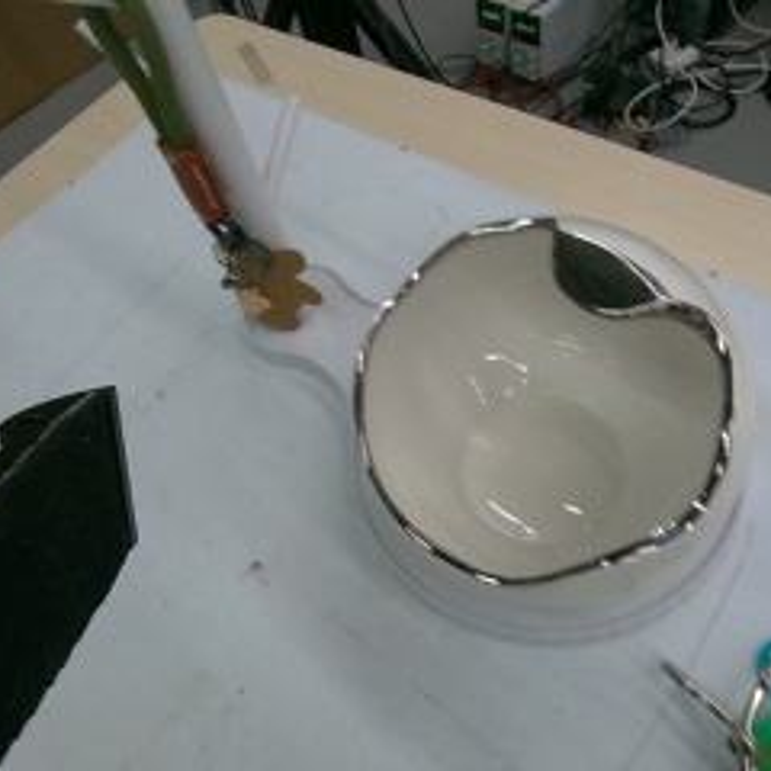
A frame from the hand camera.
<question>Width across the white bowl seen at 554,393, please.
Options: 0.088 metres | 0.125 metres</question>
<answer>0.125 metres</answer>
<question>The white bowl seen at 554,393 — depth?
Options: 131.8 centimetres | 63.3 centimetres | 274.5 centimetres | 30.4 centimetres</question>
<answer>30.4 centimetres</answer>
